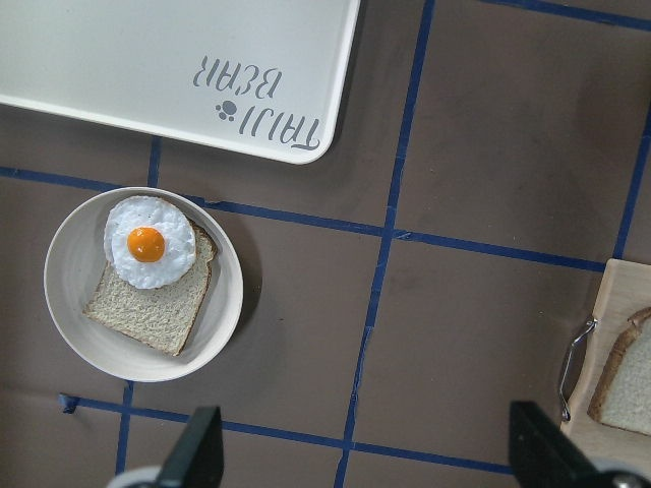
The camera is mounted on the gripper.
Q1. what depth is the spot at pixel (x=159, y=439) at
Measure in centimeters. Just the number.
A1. 52.0

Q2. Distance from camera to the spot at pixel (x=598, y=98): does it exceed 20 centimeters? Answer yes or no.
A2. yes

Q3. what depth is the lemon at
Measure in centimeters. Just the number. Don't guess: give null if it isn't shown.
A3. null

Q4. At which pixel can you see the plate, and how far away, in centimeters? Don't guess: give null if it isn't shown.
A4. (x=71, y=305), 48.3 centimeters

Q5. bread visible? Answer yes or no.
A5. yes

